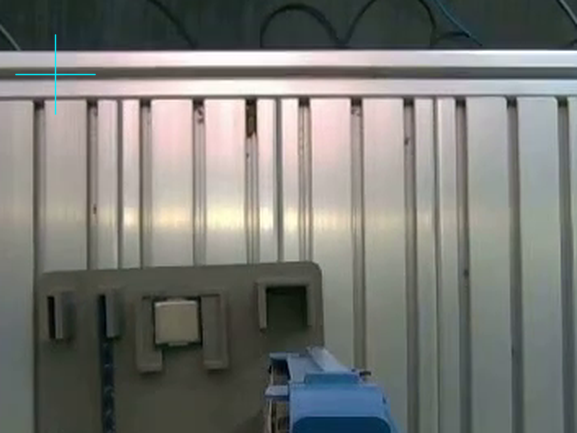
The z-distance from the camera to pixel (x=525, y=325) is 487mm.
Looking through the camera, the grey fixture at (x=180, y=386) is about 463mm away.
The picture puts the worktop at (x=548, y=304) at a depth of 491mm.
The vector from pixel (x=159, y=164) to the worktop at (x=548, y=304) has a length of 314mm.
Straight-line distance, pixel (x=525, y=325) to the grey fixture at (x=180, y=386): 263mm.
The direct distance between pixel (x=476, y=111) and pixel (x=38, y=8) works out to 1152mm.
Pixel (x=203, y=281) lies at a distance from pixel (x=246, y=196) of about 72mm.
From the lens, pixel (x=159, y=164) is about 495mm away.
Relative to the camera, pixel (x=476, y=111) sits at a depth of 509mm.
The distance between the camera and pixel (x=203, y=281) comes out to 474mm.
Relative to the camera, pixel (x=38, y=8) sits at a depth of 1387mm.
